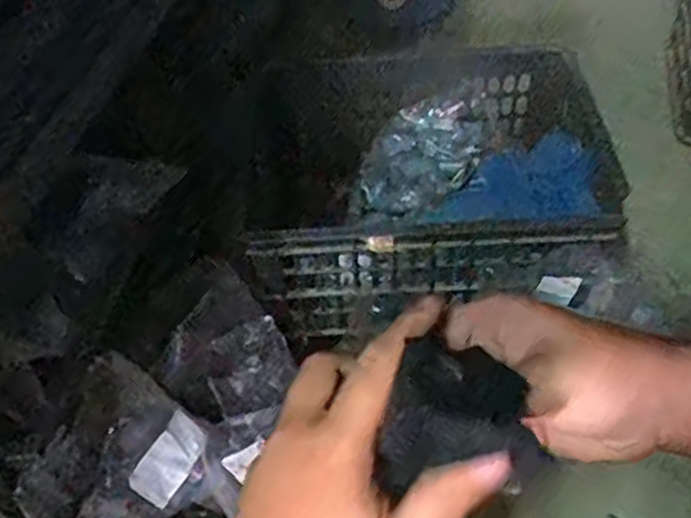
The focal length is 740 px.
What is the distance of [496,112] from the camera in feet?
3.69

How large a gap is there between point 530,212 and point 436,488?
837mm

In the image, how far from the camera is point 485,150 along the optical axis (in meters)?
1.13

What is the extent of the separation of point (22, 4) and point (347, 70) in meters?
0.48

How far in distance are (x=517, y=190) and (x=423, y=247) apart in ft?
0.90

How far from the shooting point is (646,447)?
0.35m

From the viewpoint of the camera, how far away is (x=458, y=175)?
1.03 metres

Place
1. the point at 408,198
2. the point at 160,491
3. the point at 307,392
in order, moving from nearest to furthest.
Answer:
the point at 307,392
the point at 160,491
the point at 408,198

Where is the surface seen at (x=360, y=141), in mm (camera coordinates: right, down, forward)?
(23, -173, 1093)

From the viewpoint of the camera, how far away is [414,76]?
43.15 inches

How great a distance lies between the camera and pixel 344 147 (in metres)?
1.09

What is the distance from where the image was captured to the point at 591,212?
40.40 inches

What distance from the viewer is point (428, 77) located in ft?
3.59

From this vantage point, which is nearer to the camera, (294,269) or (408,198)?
(294,269)

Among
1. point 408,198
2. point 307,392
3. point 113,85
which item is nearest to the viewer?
point 307,392

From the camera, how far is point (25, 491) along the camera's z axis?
674 millimetres

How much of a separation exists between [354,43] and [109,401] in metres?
0.62

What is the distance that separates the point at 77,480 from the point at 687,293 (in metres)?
0.66

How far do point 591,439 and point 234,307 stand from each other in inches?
21.28

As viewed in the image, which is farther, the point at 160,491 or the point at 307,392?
the point at 160,491

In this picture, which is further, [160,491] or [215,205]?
[215,205]

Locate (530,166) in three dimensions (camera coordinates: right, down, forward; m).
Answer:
(0.258, -0.129, 1.030)

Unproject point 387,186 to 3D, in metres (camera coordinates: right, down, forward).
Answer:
(0.062, -0.105, 1.080)
